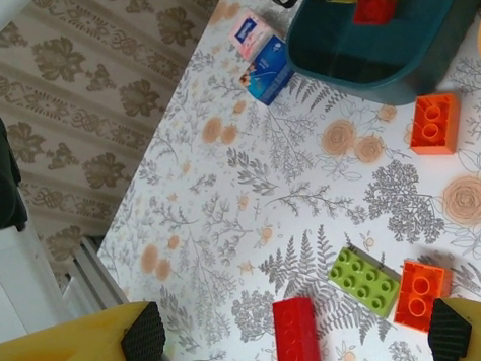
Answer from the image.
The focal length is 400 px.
is the orange lego @ (434, 133) on the gripper's right side Yes.
What is the two-direction offset between the gripper axis and the teal bin @ (394, 62) (inches)? Use signs: + is right and up. (4.1, 0.0)
Going 15 inches along the direction the fingers point: short of the green brick @ (360, 279) still? No.
